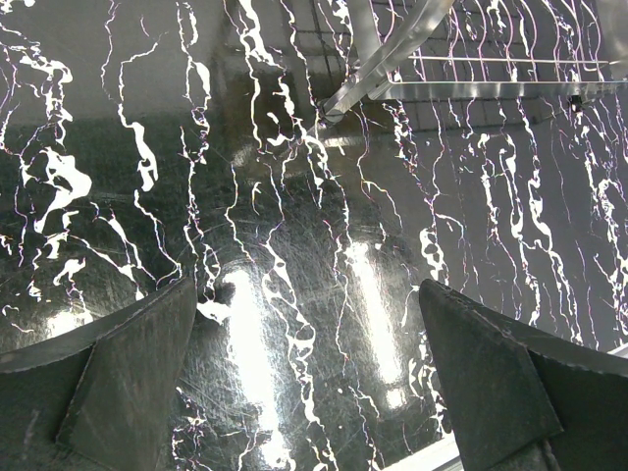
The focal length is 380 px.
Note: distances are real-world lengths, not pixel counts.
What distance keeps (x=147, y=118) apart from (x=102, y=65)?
4.9 centimetres

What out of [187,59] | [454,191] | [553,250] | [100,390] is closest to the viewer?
[100,390]

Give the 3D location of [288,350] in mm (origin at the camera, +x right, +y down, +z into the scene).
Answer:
(-22, 92, 316)

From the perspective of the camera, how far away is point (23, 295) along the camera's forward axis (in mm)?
249

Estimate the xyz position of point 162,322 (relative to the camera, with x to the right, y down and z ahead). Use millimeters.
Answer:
(-45, 24, 112)

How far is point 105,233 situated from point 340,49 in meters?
0.27

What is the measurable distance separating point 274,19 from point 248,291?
0.24m

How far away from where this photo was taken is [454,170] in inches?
16.06

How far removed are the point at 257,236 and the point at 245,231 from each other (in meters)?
0.01

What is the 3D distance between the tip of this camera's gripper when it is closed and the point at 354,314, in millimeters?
203

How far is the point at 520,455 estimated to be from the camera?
0.262 feet

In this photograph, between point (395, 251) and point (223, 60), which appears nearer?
point (223, 60)

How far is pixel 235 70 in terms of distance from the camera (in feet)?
1.06

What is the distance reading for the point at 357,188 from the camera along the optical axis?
358 mm

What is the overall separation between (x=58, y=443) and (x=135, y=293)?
0.732 feet

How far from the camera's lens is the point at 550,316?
1.457 feet

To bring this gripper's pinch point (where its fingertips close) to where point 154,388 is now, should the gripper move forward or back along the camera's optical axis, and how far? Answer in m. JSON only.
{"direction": "back", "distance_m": 0.043}

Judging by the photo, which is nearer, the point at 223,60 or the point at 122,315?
the point at 122,315

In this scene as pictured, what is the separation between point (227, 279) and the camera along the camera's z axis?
302 millimetres

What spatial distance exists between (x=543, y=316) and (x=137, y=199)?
1.448 feet

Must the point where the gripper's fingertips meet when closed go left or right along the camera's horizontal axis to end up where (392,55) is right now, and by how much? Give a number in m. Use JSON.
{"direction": "right", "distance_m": 0.053}

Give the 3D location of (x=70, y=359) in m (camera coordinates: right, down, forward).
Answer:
(-0.046, 0.023, 0.071)

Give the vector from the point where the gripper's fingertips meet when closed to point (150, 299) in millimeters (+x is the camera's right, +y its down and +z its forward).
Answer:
(-48, -1, -33)

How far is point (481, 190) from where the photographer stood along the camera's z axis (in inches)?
16.55

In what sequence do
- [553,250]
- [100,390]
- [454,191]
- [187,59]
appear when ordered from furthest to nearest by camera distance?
[553,250] → [454,191] → [187,59] → [100,390]

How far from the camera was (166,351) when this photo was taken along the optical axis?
0.378 ft

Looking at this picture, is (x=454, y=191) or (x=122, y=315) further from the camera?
(x=454, y=191)
